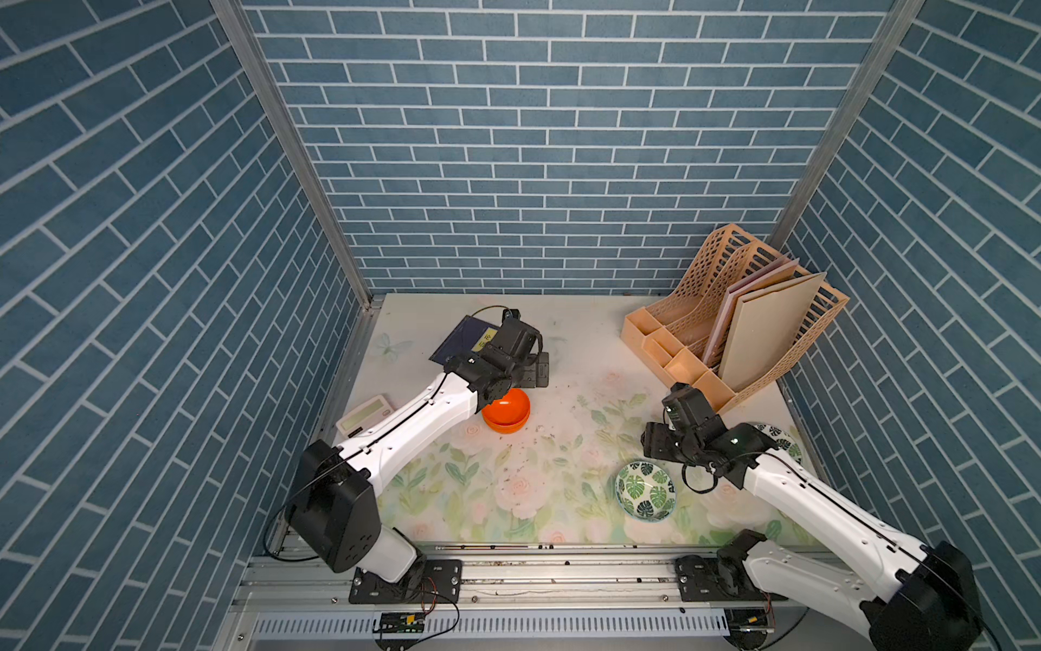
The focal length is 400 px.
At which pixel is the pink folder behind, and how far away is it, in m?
(714, 350), 0.939 m
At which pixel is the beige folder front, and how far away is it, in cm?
(768, 321), 103.7 cm
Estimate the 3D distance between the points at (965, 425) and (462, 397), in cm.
77.9
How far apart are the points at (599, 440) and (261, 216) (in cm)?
86.7
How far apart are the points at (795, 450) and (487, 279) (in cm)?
90.7
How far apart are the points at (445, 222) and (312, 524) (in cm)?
80.7
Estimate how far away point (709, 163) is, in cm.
94.1
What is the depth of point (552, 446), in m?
0.931
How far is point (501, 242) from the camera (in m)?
1.118
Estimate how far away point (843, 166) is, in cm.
88.0
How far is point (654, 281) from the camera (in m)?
1.231
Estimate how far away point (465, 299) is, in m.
1.242
